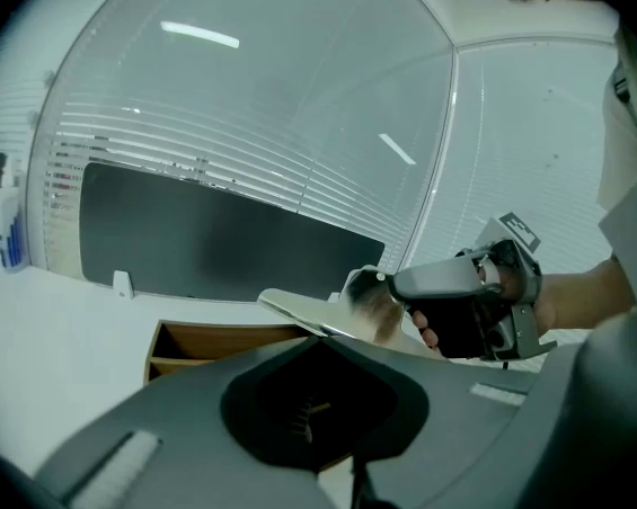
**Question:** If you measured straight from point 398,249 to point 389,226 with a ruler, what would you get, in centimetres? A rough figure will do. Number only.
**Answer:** 14

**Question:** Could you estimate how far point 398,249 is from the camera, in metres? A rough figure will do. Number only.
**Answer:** 0.67

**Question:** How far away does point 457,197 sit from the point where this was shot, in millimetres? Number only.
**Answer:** 548

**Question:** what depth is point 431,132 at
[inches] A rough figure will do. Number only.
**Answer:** 21

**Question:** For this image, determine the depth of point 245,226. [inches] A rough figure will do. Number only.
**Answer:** 12

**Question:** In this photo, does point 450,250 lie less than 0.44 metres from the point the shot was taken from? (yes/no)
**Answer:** no

